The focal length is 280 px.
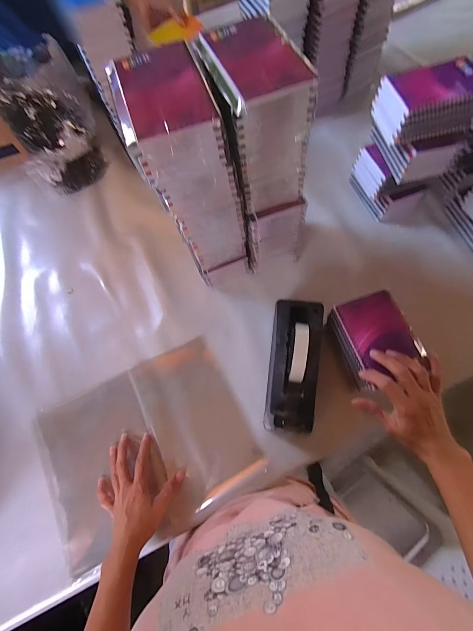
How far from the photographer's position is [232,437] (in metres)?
0.486

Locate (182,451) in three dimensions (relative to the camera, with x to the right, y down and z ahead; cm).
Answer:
(-9.2, 22.9, 47.8)

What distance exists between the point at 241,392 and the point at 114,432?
23.1 cm

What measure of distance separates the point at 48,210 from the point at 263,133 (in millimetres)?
576

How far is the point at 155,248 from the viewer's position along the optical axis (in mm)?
607

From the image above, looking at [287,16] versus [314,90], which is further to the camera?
[287,16]

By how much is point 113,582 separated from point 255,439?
10.02 inches

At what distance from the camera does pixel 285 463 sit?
45.9 centimetres

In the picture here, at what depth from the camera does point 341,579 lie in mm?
196

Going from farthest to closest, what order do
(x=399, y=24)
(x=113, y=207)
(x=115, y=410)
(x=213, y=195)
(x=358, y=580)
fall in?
(x=399, y=24) → (x=113, y=207) → (x=115, y=410) → (x=213, y=195) → (x=358, y=580)

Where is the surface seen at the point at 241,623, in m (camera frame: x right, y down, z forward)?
(0.003, 0.204, 0.188)

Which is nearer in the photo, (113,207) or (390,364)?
(390,364)

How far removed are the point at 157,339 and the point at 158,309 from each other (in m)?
0.061

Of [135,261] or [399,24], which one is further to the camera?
[399,24]

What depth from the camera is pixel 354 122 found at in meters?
0.728

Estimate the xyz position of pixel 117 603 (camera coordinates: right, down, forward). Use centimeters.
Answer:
(-14.5, 35.1, 34.6)

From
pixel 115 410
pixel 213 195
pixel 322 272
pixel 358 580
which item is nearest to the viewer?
pixel 358 580

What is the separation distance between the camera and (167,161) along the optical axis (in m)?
0.289

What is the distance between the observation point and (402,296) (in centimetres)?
57.3

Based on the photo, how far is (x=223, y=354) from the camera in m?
0.530

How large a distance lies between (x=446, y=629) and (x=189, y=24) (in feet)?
3.486

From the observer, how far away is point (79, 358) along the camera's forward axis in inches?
21.10

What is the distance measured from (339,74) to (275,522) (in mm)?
864
